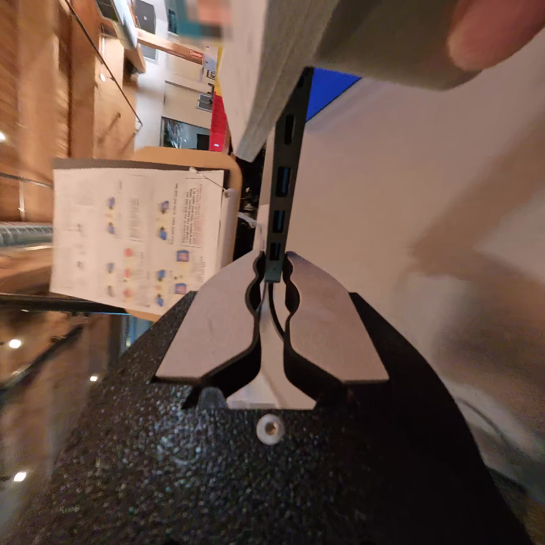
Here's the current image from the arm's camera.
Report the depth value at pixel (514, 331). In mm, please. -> 98
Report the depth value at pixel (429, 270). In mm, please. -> 138
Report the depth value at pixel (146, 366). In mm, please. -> 65
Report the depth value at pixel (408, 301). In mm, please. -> 149
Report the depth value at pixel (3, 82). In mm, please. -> 2898
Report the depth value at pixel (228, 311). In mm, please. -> 84
